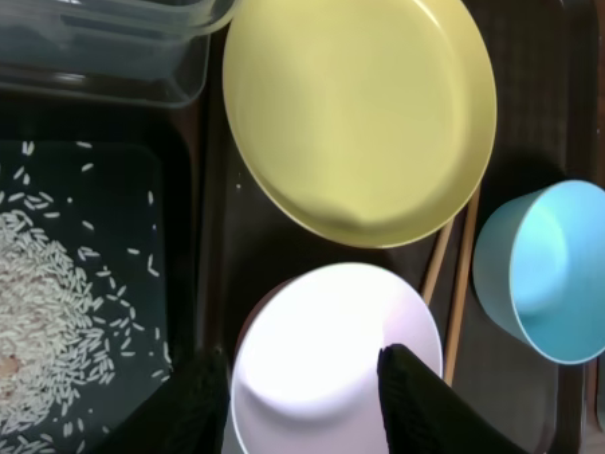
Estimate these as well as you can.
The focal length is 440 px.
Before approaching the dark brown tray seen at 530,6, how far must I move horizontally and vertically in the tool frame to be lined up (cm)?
Right by 17.9 centimeters, up by 6.9 centimeters

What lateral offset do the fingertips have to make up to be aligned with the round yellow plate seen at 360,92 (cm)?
Right by 3.9 centimeters

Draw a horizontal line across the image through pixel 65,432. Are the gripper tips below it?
No

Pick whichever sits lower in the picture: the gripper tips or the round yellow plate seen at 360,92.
The gripper tips

